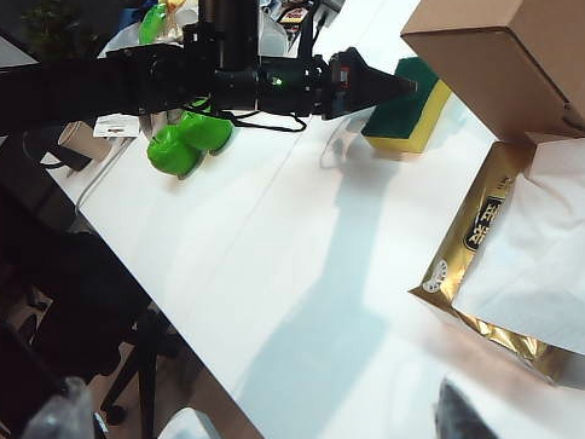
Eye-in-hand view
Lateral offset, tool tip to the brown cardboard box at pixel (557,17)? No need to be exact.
5 inches to the right.
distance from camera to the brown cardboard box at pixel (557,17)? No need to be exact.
Roughly 12 inches.
